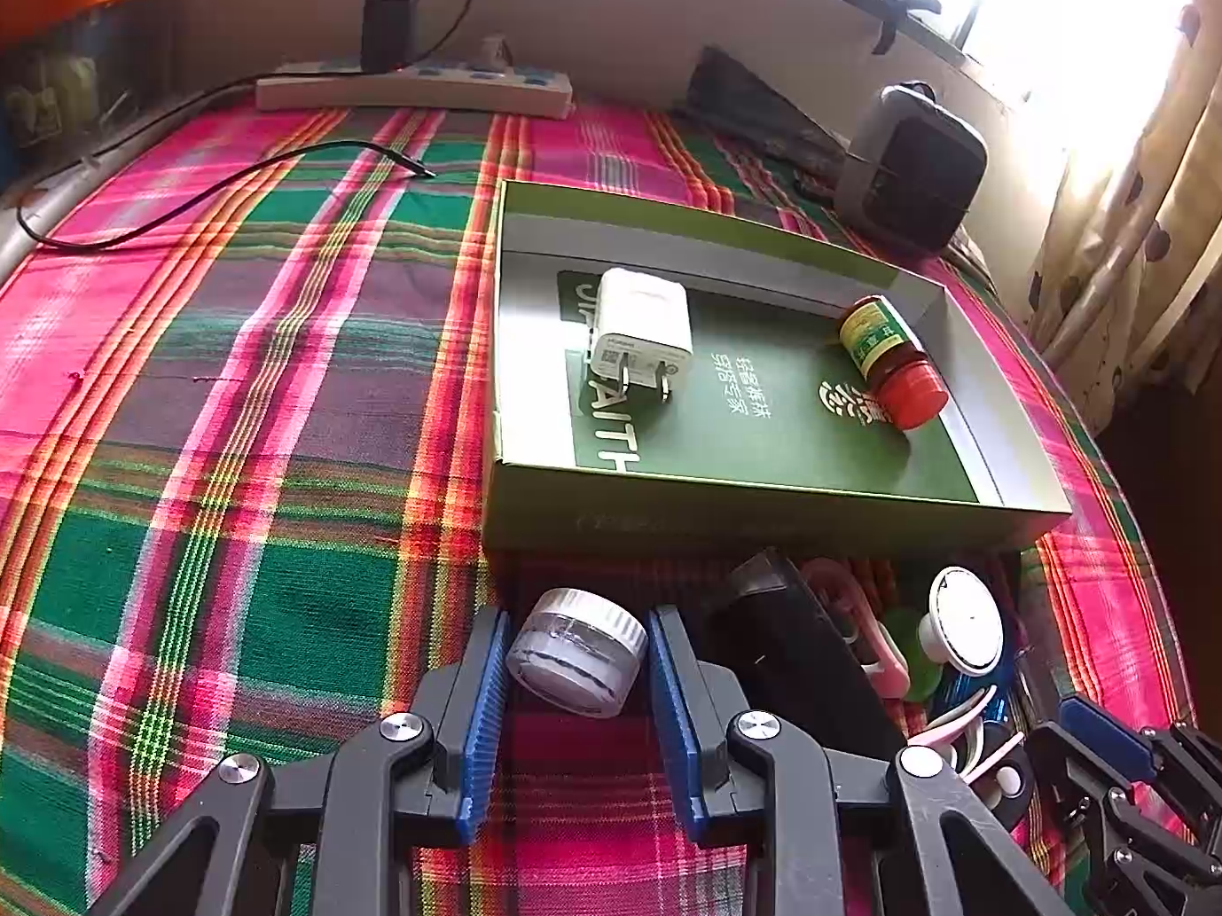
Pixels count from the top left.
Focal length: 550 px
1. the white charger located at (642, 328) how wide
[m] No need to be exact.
0.03 m
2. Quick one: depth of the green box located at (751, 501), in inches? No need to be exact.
5 in
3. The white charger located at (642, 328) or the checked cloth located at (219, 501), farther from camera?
the white charger
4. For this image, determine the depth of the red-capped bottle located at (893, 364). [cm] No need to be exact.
19 cm
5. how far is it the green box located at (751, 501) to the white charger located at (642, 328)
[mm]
75 mm
